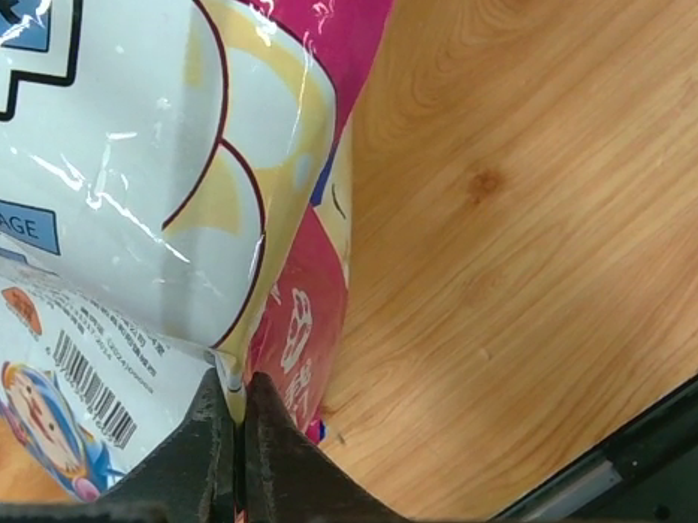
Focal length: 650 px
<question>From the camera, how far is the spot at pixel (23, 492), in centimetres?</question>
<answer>I'd say 37.0 cm.</answer>
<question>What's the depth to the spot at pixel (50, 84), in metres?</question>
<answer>About 0.119 m.</answer>
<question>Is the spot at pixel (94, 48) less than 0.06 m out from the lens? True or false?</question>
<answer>False</answer>
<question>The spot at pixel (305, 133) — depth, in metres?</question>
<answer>Looks like 0.111 m.</answer>
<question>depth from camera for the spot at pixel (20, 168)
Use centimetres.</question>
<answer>12.5 cm.</answer>
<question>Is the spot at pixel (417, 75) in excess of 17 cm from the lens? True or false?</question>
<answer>True</answer>
